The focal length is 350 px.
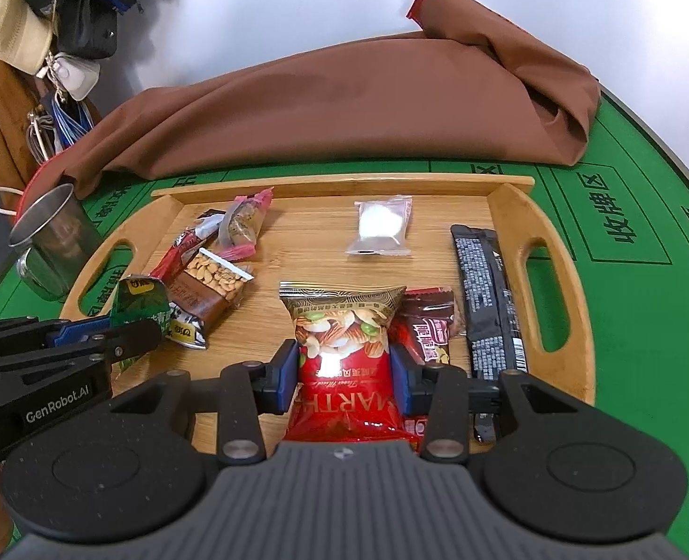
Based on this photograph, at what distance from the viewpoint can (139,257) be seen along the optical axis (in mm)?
278

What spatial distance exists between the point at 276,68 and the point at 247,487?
0.435 meters

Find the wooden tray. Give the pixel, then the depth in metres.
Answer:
[513, 202], 0.241 metres

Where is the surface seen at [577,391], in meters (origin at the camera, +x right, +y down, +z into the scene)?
(0.112, 0.055, 0.137)

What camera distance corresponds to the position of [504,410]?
78 mm

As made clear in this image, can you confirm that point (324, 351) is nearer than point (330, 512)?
No

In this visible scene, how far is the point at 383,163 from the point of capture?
1.137ft

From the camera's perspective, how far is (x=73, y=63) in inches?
18.49

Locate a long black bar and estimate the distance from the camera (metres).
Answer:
(488, 303), 0.191 metres

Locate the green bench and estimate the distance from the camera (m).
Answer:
(640, 322), 0.184 m

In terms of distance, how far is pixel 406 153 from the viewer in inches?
13.39

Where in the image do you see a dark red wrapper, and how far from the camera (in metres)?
(431, 336), 0.177 metres

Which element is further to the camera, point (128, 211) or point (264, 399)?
point (128, 211)

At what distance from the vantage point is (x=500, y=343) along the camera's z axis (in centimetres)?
17.2

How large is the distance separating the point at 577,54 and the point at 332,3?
60.8 centimetres

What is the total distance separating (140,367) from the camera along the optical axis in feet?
0.683

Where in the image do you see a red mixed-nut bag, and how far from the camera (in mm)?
(344, 341), 133 mm

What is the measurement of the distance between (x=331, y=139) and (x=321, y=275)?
176 mm

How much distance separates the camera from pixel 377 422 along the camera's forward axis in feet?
0.383

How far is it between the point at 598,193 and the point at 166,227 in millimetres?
432

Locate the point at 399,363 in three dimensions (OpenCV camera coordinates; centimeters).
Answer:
(1.9, 2.9, 11.7)

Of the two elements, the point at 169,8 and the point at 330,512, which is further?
the point at 169,8
